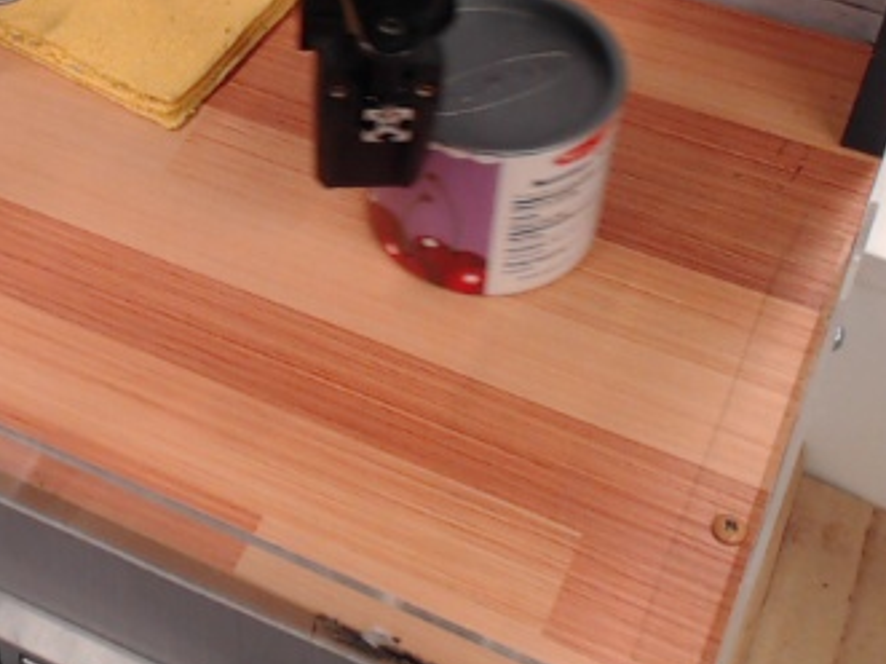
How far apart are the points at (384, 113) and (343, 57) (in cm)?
1.6
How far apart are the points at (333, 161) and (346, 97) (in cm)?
2.5
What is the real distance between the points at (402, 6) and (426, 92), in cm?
2.4
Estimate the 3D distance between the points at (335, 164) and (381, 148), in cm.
1.3
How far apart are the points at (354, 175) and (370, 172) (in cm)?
0.4
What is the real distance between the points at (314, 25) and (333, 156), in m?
0.069
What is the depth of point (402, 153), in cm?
40.4
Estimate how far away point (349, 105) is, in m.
0.379
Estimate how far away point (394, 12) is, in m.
0.361
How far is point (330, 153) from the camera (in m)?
0.395
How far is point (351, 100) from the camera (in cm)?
37.7
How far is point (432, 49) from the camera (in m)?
0.374
